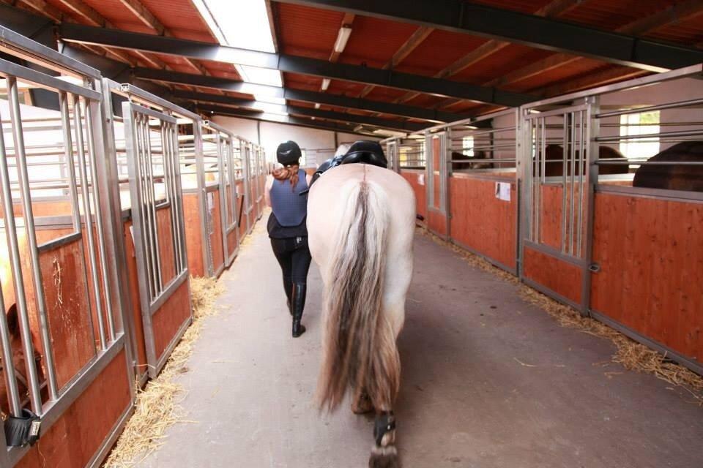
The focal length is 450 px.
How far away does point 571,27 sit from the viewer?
4.81m

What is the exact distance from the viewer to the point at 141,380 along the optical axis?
8.11 feet

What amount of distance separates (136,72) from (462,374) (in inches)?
431

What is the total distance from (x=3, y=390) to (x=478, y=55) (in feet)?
21.5

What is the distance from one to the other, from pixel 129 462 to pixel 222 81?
426 inches

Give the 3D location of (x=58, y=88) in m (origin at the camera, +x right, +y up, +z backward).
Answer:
(-1.10, 0.55, -1.68)

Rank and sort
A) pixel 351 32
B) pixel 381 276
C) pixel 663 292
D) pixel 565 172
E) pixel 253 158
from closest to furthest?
1. pixel 381 276
2. pixel 663 292
3. pixel 565 172
4. pixel 351 32
5. pixel 253 158

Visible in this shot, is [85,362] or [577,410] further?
[577,410]

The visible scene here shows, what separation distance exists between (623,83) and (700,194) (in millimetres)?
896

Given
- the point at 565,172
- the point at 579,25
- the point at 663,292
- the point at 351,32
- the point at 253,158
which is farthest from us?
the point at 253,158

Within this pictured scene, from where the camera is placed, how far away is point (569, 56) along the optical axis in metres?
5.85

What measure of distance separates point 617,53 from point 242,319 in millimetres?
4845

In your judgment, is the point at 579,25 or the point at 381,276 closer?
the point at 381,276

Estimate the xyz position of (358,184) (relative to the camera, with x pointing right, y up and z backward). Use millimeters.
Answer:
(29, 208, -1870)

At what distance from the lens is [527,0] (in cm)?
450

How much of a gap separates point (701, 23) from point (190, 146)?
763cm

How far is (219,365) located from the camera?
2881 millimetres

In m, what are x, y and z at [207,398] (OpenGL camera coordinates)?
(-0.80, -0.91, -2.47)

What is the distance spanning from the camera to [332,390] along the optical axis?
1.82m

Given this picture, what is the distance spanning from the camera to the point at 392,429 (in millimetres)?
1794

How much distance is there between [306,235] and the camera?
326 centimetres

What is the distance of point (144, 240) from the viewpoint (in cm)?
254

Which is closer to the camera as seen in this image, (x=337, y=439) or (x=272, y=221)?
(x=337, y=439)
